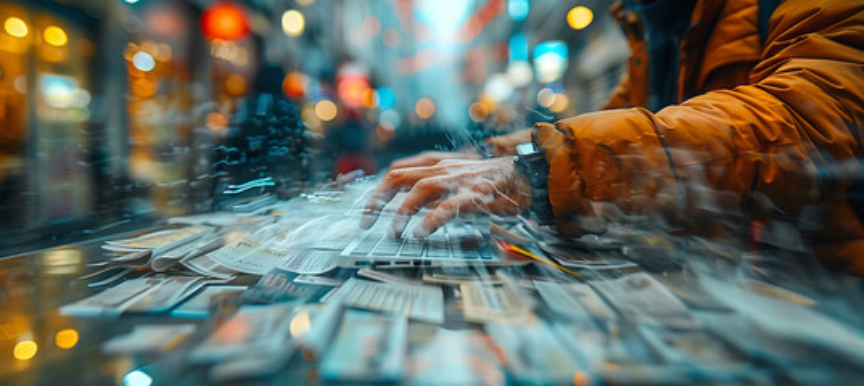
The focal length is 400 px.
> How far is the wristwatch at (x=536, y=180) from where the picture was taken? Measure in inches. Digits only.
13.2
